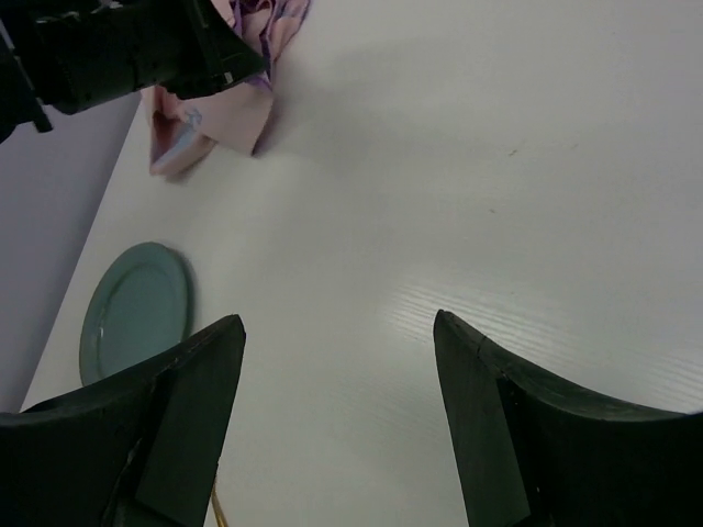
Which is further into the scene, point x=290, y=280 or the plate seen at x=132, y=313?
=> The plate seen at x=132, y=313
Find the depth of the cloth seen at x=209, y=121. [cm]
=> 53.6 centimeters
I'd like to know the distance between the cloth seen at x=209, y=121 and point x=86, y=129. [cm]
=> 28.5 centimeters
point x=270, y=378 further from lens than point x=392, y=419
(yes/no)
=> Yes
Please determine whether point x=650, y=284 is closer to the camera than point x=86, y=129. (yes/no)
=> Yes
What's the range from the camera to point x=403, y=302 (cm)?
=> 35.9 centimeters
